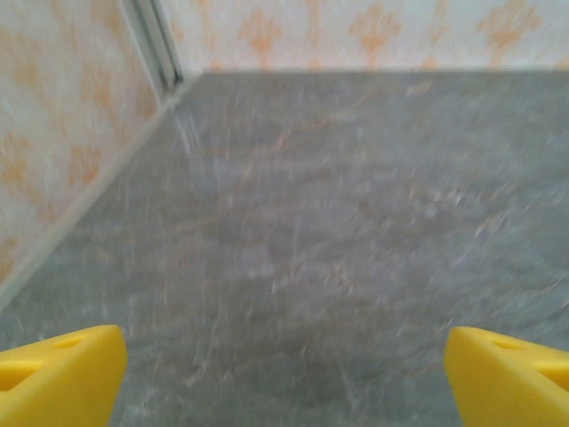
Question: quick check: pixel <187, 313> or pixel <323, 29> closer to cam?
Answer: Going with pixel <187, 313>.

Question: How far from the camera would you say pixel <327, 116> is? Report lengths in cm.
Answer: 36 centimetres.

Question: which is deeper pixel <526, 163> or pixel <174, 124>
Answer: Pixel <174, 124> is the farther one.

